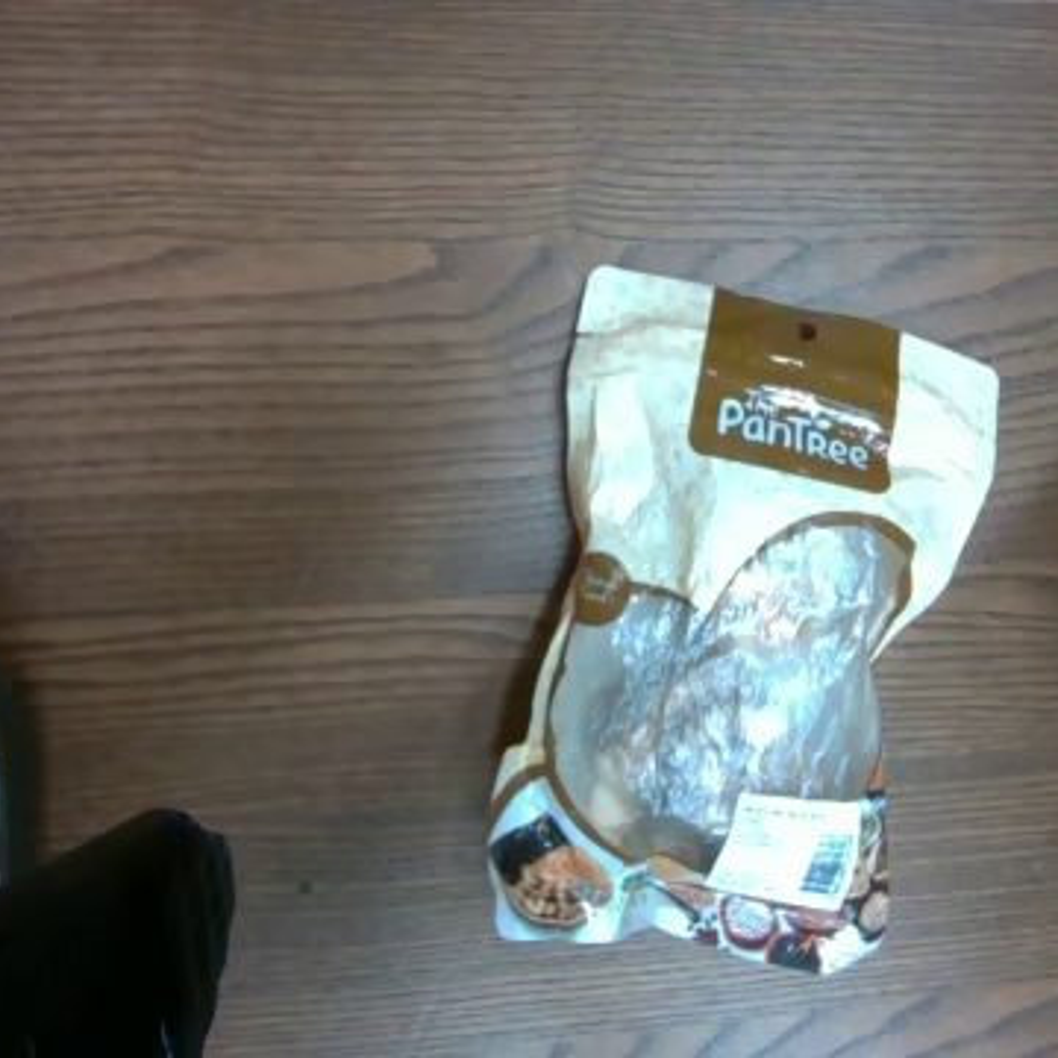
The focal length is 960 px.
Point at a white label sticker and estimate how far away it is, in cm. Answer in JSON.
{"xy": [792, 850], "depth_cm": 31.4}
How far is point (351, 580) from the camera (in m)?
0.326
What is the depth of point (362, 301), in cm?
32.4
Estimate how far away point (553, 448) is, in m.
0.335
